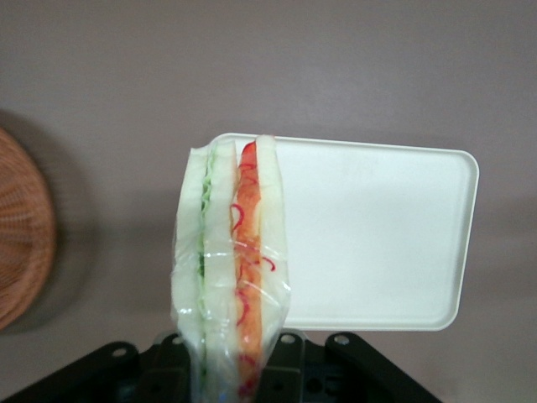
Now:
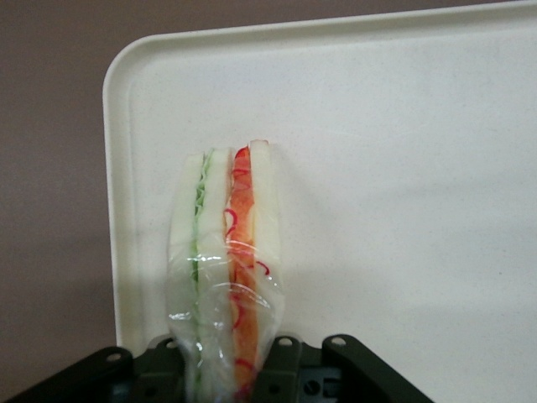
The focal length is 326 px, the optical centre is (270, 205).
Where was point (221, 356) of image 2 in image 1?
moved
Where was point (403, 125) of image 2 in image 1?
[335, 186]
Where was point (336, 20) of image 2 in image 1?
[315, 137]
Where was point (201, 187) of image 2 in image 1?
moved
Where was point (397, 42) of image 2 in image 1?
[339, 149]
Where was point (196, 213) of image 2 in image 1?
moved
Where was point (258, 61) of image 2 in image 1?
[277, 148]
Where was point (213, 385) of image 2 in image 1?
moved
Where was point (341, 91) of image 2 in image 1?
[312, 168]
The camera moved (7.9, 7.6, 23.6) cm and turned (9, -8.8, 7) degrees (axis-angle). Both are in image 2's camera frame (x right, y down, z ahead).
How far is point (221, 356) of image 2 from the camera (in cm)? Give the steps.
Match in image 1: it moved, so can't triangulate
Depth by eye ~ 10.6 cm
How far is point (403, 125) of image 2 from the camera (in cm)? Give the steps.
Match in image 1: (335, 186)
Lens distortion: small
Without the rotation = (335, 186) rotated by (-9, 8.8, -7) degrees = (389, 226)
Disparity in y = 226 - 125 = 101 px
Pixels from centre = 226 - 205 = 21 px
Depth = (focal length * move down - pixels from centre * move ahead) / disparity = (326 * 7.6 - 21 * 23.6) / 101 = (2477.6 - 495.6) / 101 = 1982 / 101 = 19.6 cm
